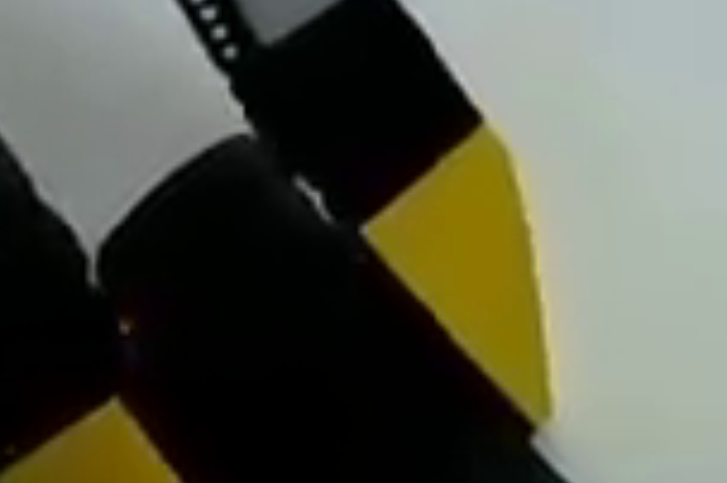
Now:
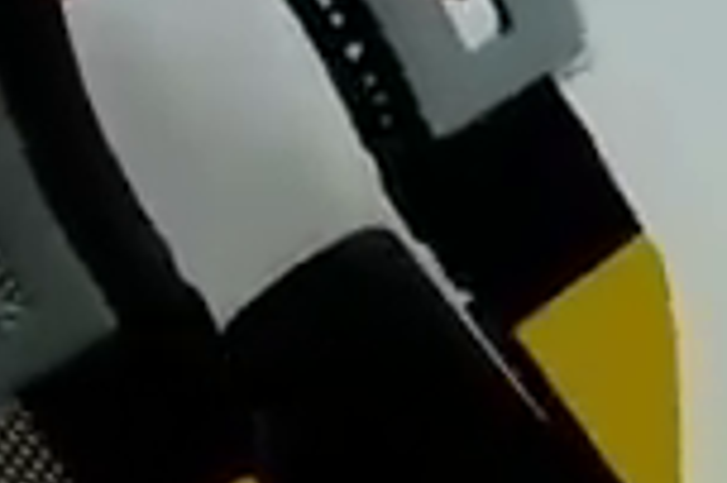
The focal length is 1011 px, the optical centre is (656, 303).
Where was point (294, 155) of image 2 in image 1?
[163, 74]
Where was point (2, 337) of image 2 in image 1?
out of view
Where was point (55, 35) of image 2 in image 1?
out of view
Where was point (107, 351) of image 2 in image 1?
out of view
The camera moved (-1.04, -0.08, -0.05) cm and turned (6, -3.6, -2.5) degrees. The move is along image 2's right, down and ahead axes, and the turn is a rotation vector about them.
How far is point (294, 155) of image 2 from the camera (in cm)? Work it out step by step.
Same point in image 1: (163, 74)
Lens distortion: too large to triangulate
Depth by eye ≈ 19.1 cm
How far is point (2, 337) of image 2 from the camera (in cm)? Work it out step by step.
Same point in image 1: out of view, so can't triangulate
Depth by eye ≈ 9.7 cm
